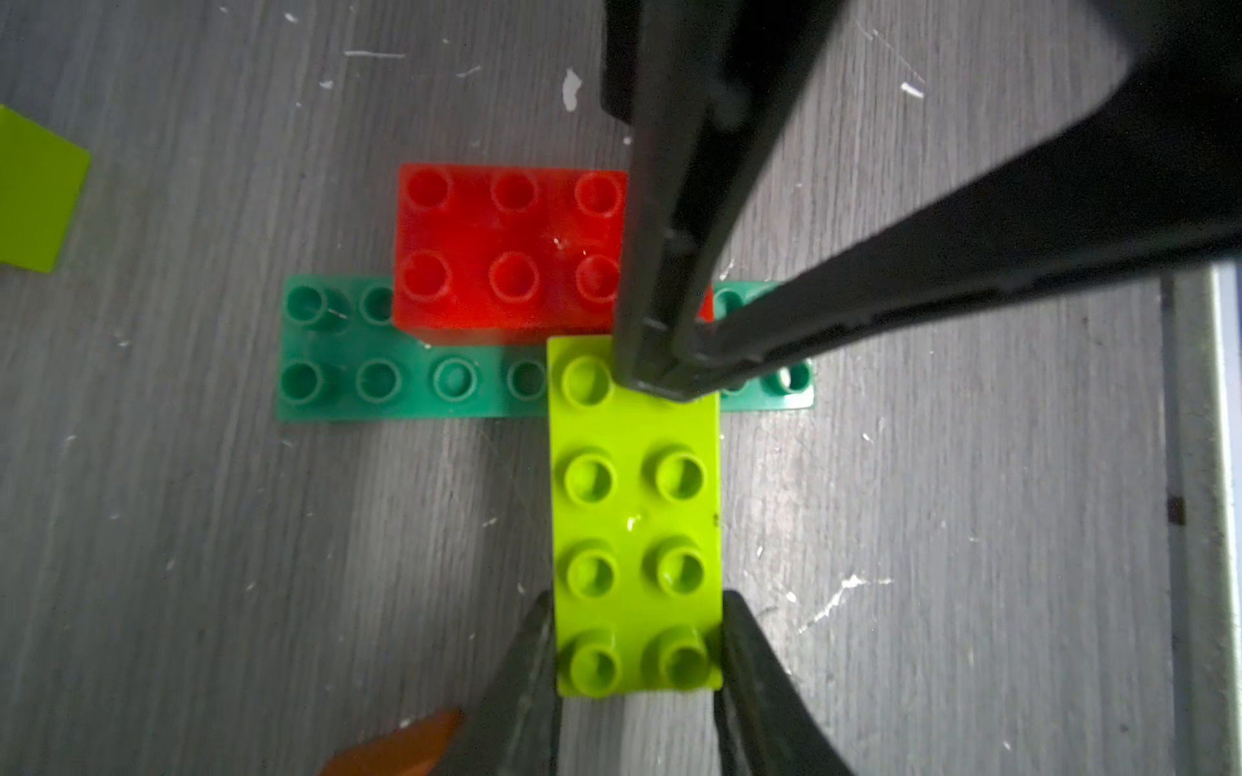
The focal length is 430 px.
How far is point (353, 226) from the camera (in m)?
0.120
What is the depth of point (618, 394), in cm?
8.2
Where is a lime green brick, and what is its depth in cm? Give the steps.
Position in the image: (636, 445)
Edge pixels: (553, 517), (720, 512)
Size in the image = sqrt((720 - 553)^2 + (517 - 512)^2) = 167 px
Physical size ≈ 3.1 cm
Depth = focal length * physical size / size in the image = 430 * 3.1 / 167 = 8.0 cm
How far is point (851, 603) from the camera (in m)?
0.125
